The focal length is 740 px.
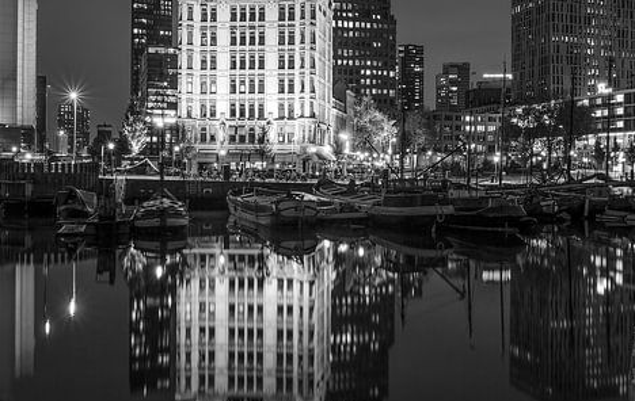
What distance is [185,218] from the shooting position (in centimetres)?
5102

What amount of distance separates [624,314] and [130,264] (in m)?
23.5

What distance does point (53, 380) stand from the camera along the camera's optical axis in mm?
17720

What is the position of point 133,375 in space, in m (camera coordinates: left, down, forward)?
(4.33, 4.15, 17.90)

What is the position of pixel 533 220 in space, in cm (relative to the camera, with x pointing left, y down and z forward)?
(-1551, 142, 5225)

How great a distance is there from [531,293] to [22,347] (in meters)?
17.8

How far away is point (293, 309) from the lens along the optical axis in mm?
25540

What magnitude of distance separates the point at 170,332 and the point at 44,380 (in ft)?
17.0

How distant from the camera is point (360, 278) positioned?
3218 centimetres

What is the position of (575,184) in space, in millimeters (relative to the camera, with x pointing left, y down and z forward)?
(-24311, -1446, 68265)

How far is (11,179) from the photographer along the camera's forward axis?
72.0 meters

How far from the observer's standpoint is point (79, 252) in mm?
42323

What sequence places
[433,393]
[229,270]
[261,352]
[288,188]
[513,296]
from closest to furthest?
[433,393], [261,352], [513,296], [229,270], [288,188]

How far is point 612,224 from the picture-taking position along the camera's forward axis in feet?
191

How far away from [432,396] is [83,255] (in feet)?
96.1

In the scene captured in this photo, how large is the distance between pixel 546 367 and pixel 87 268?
2449cm

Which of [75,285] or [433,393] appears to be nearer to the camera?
[433,393]

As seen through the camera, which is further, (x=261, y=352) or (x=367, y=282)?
(x=367, y=282)

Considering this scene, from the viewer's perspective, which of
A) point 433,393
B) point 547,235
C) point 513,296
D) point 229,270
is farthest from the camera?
point 547,235

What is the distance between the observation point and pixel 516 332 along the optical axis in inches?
867

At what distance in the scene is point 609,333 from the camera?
21169 mm

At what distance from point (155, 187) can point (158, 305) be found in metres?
50.4

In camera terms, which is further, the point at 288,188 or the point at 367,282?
the point at 288,188
